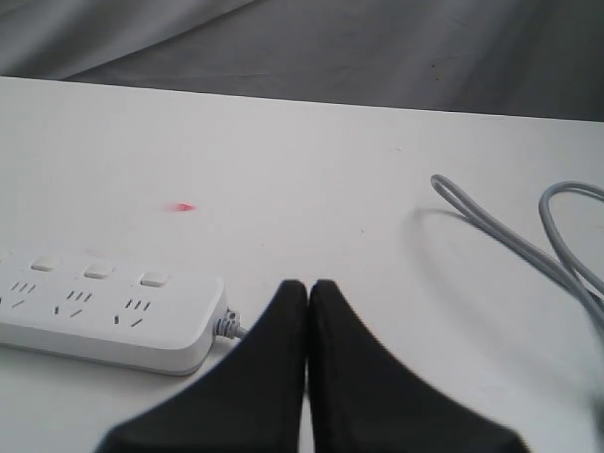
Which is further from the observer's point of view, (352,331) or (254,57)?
(254,57)

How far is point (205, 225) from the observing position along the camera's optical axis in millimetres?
451

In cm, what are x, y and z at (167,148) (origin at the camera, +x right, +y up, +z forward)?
(-15.9, 9.3, 57.5)

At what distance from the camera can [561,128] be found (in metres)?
0.633

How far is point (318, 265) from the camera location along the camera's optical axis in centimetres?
40.7

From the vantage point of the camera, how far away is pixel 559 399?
0.309 meters

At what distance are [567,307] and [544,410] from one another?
0.101 m

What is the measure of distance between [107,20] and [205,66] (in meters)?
0.255

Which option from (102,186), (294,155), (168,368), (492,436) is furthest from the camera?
(294,155)

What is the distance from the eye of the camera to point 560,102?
1167mm

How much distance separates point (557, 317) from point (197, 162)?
38.1 centimetres

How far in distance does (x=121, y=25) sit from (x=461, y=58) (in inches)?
32.59

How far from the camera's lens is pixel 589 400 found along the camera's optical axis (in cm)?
30.9

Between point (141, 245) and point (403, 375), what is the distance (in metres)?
0.381

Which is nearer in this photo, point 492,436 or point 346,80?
point 492,436

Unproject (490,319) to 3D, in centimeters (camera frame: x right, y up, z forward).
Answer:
(13.7, -6.8, 36.3)

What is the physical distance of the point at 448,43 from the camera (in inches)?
44.60

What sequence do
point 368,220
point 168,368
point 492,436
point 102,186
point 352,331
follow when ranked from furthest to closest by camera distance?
point 102,186 > point 368,220 > point 168,368 > point 352,331 > point 492,436

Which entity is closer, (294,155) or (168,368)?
(168,368)

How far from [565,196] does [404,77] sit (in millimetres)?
773

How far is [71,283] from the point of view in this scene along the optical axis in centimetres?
34.2

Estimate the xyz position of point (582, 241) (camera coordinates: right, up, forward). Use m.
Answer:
(0.248, -0.013, 0.438)

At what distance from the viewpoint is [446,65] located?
3.813ft
